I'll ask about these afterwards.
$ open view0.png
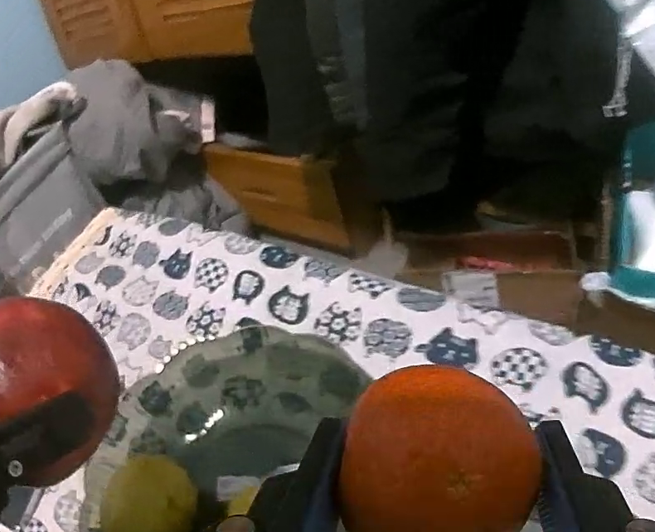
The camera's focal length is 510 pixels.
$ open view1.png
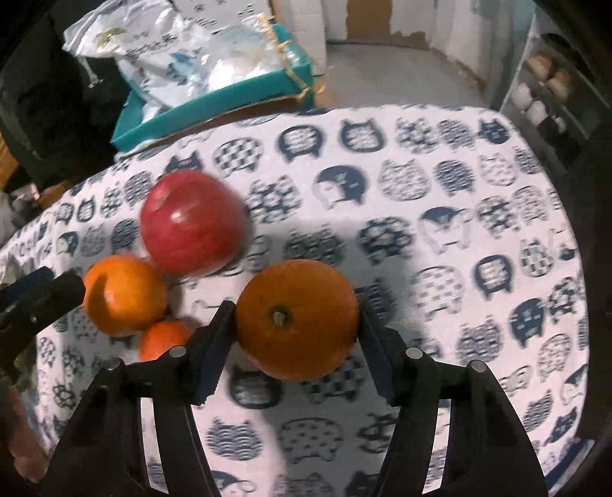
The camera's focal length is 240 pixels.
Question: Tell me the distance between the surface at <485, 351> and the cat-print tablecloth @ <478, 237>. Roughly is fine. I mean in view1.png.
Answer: ~86 millimeters

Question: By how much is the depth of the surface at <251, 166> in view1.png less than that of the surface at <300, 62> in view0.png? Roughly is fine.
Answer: 429 millimeters

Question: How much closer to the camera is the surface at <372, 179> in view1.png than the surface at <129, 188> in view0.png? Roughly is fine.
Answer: 708 millimeters

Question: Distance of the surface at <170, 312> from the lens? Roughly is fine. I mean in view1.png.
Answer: ~157 millimeters

